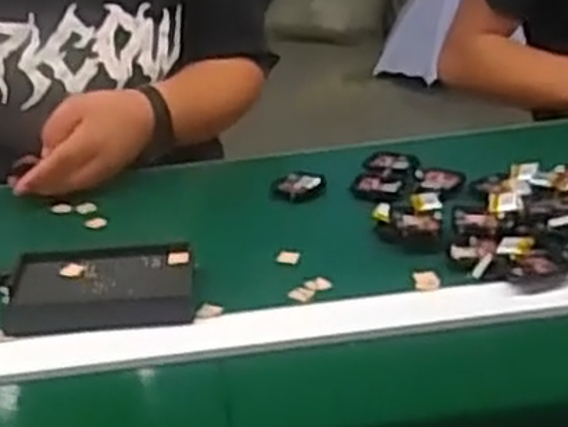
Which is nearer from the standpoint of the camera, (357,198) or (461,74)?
(357,198)

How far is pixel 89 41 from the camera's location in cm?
99.1

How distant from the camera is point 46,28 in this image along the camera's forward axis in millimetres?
981

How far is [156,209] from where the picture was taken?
0.889 metres

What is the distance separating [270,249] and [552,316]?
215 mm

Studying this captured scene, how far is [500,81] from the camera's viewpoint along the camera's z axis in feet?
4.281

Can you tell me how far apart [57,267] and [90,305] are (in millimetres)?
54

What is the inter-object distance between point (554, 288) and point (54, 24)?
54.0cm

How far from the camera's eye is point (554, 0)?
1289 millimetres

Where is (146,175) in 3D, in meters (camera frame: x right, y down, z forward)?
(-0.131, -0.036, 0.947)

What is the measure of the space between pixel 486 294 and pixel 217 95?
1.641 feet

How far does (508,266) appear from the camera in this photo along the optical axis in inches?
29.20

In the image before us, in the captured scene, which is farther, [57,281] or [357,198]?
[357,198]

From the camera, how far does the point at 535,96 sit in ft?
4.286

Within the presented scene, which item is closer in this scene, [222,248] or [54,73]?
[222,248]

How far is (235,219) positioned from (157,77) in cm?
25.4

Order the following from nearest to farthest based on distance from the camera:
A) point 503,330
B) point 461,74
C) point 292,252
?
point 503,330, point 292,252, point 461,74

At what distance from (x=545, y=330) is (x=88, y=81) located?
518 millimetres

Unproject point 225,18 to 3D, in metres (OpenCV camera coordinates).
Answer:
(-0.063, -0.210, 1.077)

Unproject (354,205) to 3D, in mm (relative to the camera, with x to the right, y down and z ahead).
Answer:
(59, -7, 861)

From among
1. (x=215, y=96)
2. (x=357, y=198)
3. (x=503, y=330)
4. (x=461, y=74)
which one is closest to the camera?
(x=503, y=330)

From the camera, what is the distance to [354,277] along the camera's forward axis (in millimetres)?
759

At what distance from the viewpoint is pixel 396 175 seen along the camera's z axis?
2.970 ft
